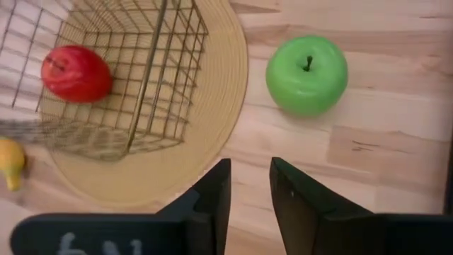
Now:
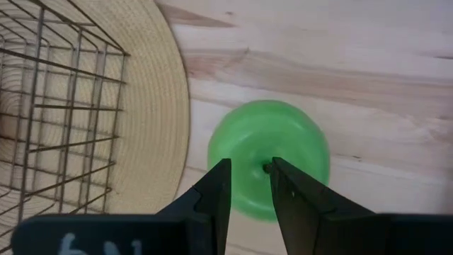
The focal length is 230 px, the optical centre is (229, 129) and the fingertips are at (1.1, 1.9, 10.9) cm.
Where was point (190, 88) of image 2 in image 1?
[248, 51]
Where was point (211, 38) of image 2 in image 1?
[264, 19]
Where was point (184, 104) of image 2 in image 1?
[244, 60]
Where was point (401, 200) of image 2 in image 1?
[406, 116]
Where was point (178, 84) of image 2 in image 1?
[241, 48]
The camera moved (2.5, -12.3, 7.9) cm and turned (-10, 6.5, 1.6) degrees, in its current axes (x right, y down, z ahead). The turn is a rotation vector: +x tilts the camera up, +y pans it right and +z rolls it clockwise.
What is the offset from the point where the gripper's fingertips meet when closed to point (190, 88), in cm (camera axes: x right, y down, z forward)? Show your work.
Match in image 1: (248, 51)
Lens distortion: small
Without the rotation = (248, 51) rotated by (10, -6.5, -1.6) degrees = (219, 3)
Shift in y = 3 - 88 = -85 px
Pixels from centre = 3 - 129 = -126 px
Depth = (focal length * move down - pixels from centre * move ahead) / shift = (230 * (-12.3) - (-126) * 7.9) / (-85) = (-2829 - (-995.4)) / (-85) = -1833.6 / (-85) = 21.6 cm
Right of the camera = (x - centre x) * depth / focal length = (190 - 229) * 21.6 / 230 = -3.7 cm
Down from the camera = (y - centre y) * depth / focal length = (88 - 129) * 21.6 / 230 = -3.9 cm
Offset = (right, down, depth) - fingertips = (-3.7, -3.9, 21.6) - (1.1, 1.9, 10.9) = (-4.8, -5.8, 10.7) cm
If I closed now, would that point be between the fingertips? no
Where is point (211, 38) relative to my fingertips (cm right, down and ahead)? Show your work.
Match in image 1: (264, 19)
Lens distortion: small
Without the rotation = (264, 19) rotated by (10, -6.5, -1.6) degrees = (236, -35)
Shift in y = -35 - 38 = -73 px
Pixels from centre = -35 - 129 = -164 px
Depth = (focal length * move down - pixels from centre * move ahead) / shift = (230 * (-12.3) - (-164) * 7.9) / (-73) = (-2829 - (-1295.6)) / (-73) = -1533.4 / (-73) = 21.0 cm
Right of the camera = (x - centre x) * depth / focal length = (211 - 229) * 21.0 / 230 = -1.6 cm
Down from the camera = (y - centre y) * depth / focal length = (38 - 129) * 21.0 / 230 = -8.3 cm
Offset = (right, down, depth) - fingertips = (-1.6, -8.3, 21.0) - (1.1, 1.9, 10.9) = (-2.7, -10.2, 10.1) cm
If I closed now, would that point be between the fingertips? no
